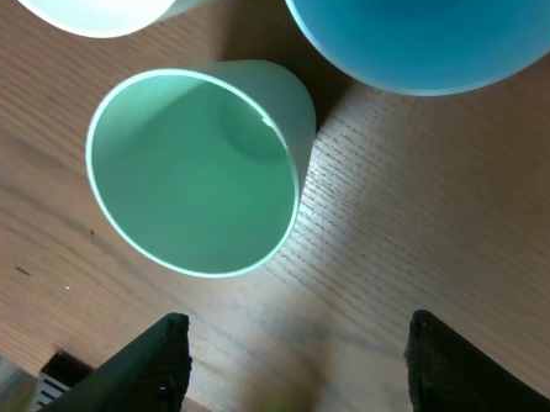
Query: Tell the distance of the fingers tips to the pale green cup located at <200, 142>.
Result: 12.2 cm in a straight line.
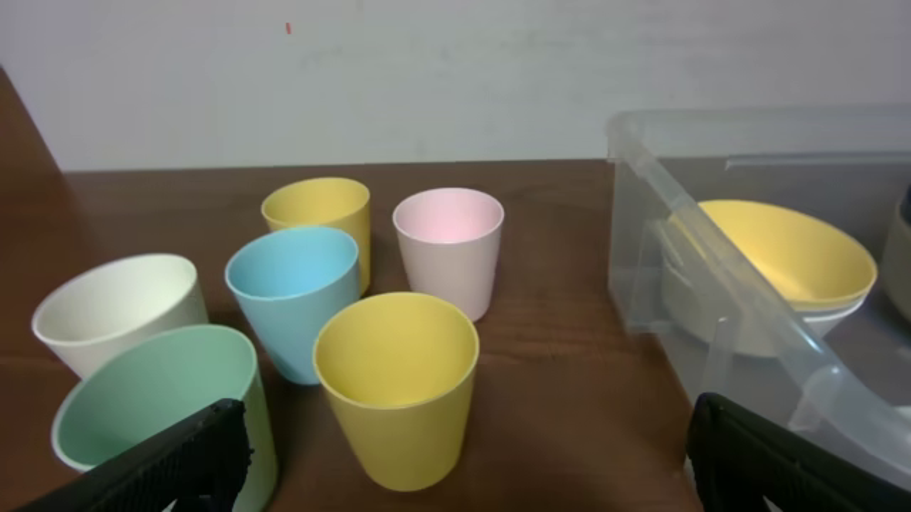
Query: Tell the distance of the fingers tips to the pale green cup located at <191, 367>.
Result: 19.5 cm in a straight line.
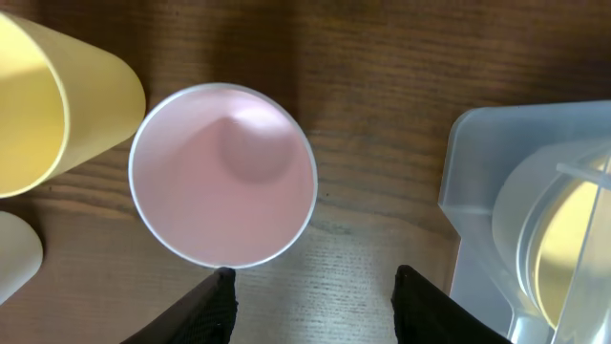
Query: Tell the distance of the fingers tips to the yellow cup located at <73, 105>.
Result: 11.1 cm in a straight line.
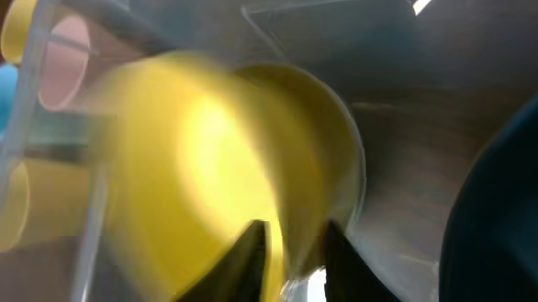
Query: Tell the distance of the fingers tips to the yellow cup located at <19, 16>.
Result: 34.8 cm in a straight line.
